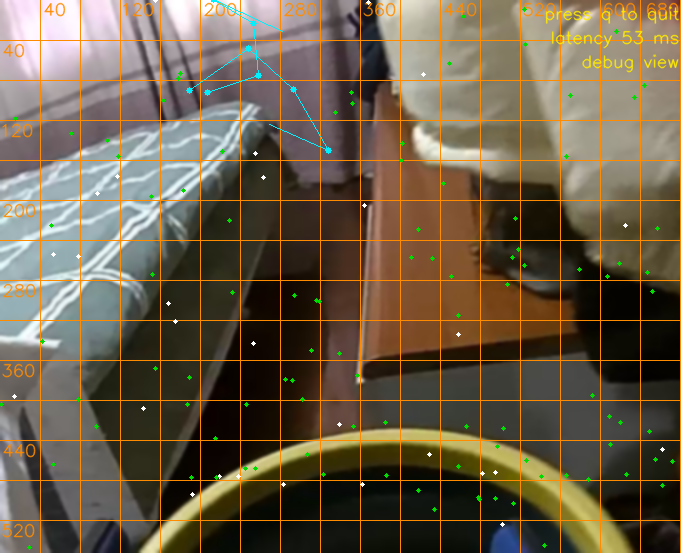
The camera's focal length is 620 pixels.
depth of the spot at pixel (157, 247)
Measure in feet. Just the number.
3.7
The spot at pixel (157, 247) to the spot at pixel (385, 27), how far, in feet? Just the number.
2.8
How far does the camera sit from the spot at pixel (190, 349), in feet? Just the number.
4.0
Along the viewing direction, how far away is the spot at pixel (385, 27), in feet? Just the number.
1.1
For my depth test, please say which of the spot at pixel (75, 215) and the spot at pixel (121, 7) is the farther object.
spot at pixel (121, 7)
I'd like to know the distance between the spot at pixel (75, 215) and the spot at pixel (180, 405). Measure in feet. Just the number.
1.9
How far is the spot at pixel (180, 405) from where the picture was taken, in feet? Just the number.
3.7
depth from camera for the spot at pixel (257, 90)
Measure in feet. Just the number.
9.1
